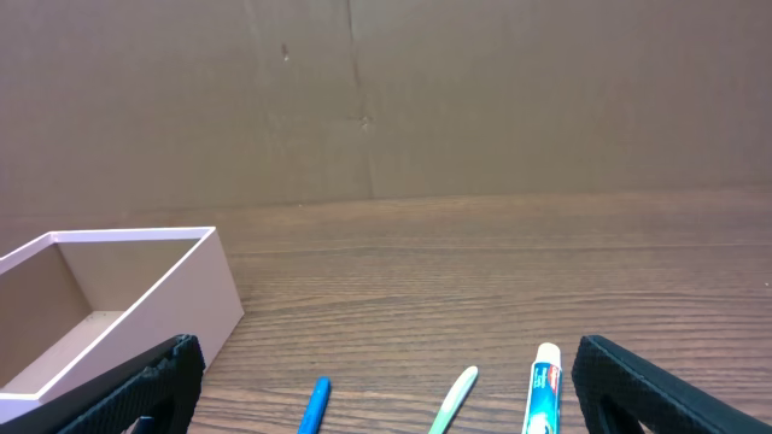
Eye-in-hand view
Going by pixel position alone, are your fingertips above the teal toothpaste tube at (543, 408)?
Yes.
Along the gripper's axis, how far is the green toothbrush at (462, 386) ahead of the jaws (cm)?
Roughly 14.1 cm.
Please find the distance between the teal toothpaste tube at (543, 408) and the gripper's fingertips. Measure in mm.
Estimated at 217 mm.
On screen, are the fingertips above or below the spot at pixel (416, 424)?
In the picture, the fingertips are above the spot at pixel (416, 424).
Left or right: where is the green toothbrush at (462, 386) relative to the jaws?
My answer: right.
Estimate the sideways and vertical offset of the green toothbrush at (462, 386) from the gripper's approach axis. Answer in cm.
It's 5.9 cm to the right and 16.6 cm down.
